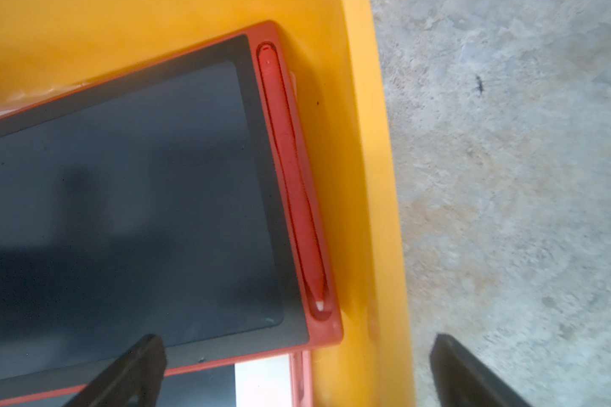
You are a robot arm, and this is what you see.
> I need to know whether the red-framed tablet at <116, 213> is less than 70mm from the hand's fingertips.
no
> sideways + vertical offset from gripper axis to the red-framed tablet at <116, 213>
left by 83mm, then up by 22mm
